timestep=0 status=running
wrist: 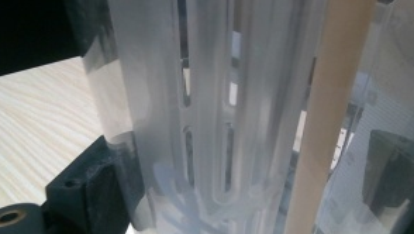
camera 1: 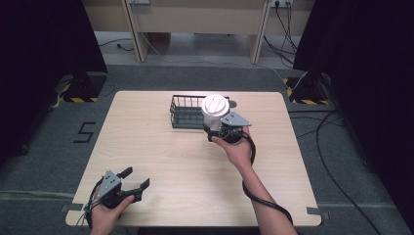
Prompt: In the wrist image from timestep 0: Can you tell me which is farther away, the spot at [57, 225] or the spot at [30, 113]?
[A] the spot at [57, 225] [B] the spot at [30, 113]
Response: [B]

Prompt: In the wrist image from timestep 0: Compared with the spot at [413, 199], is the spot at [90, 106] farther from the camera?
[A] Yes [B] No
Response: [A]

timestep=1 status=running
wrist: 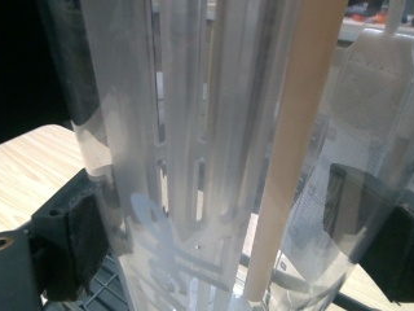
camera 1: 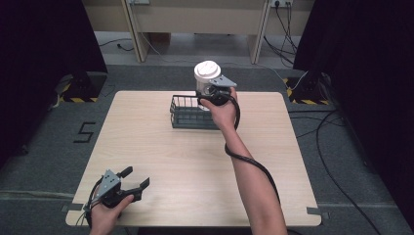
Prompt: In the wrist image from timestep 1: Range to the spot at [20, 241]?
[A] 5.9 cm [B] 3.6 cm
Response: [A]

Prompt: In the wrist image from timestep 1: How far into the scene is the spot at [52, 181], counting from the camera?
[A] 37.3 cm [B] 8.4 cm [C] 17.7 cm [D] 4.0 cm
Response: [A]

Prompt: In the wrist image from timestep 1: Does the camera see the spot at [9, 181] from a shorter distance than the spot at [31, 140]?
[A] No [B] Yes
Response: [B]

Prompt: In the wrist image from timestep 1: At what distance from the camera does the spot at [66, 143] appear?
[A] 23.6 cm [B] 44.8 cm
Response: [B]

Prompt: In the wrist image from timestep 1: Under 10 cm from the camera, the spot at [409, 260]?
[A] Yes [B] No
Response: [A]

